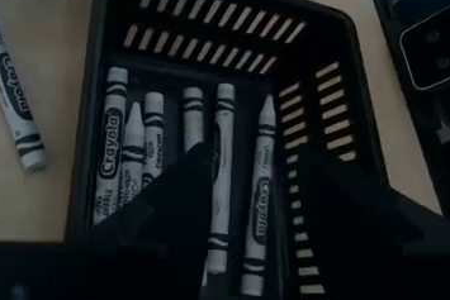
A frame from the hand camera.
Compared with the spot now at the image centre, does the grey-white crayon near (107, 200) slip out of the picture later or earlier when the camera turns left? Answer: Later.
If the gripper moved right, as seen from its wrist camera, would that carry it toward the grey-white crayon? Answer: No.
